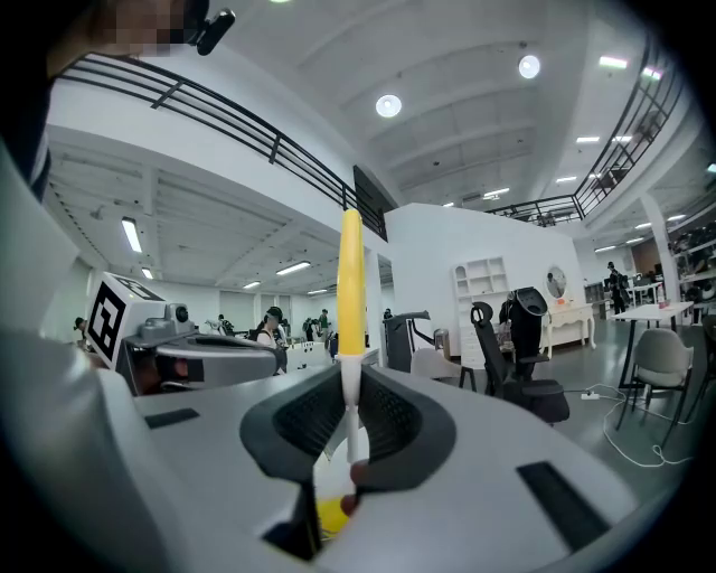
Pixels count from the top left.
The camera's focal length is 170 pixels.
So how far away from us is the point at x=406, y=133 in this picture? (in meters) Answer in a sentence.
The point at x=406, y=133 lies at roughly 3.90 m from the camera.
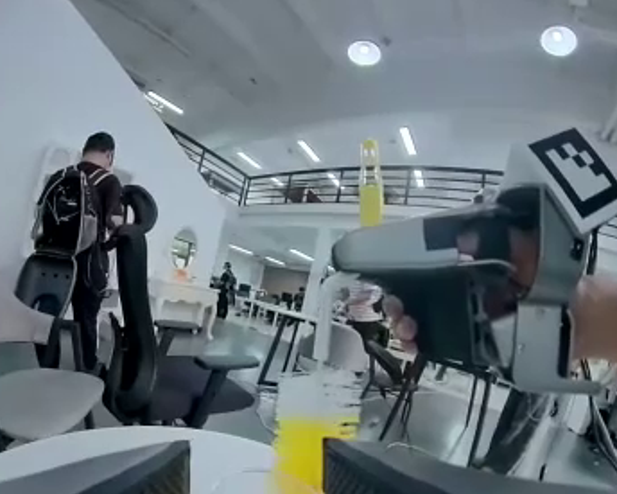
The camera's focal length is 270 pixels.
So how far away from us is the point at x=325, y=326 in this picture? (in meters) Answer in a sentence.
The point at x=325, y=326 lies at roughly 0.17 m from the camera.
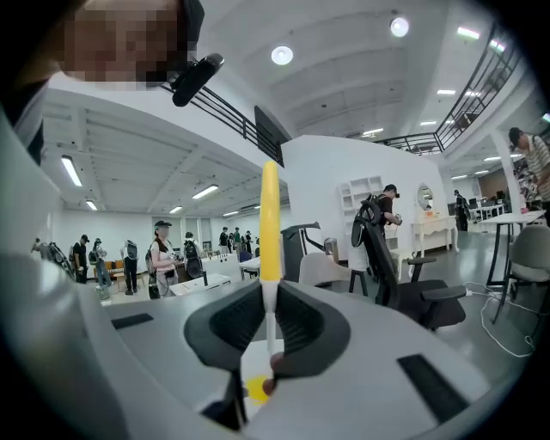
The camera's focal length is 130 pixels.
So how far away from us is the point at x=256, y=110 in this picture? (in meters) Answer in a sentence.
The point at x=256, y=110 lies at roughly 3.51 m from the camera.
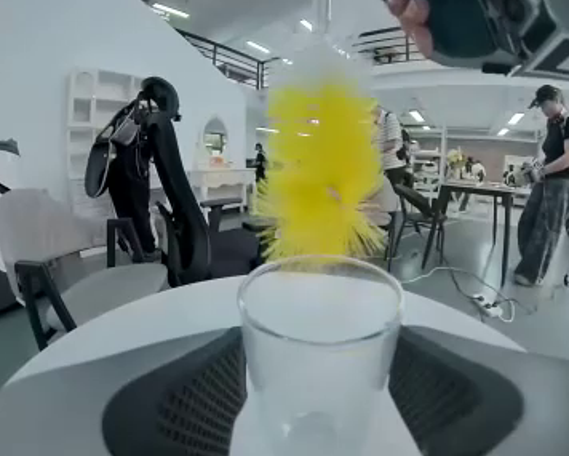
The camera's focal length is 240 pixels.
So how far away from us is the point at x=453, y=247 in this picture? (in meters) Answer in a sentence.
The point at x=453, y=247 lies at roughly 2.24 m from the camera.
